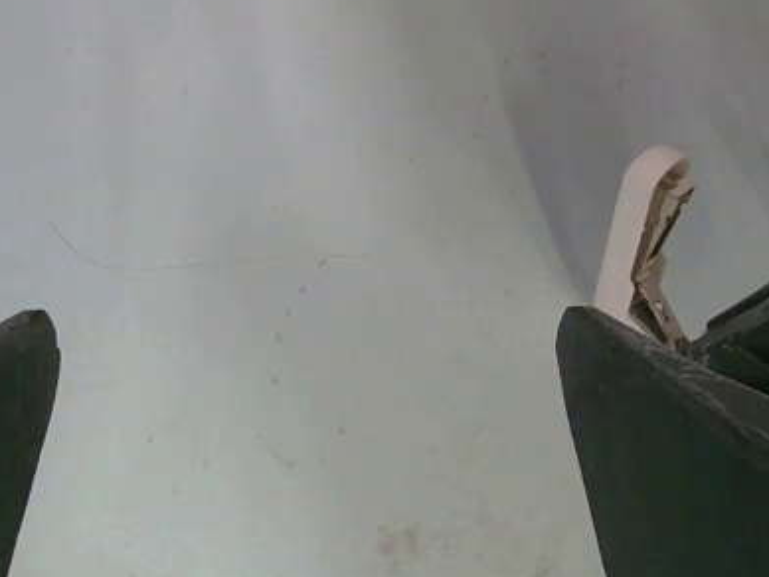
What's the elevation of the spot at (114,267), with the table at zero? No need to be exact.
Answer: around 0.00 meters
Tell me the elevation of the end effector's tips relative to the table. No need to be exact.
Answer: around 0.25 meters
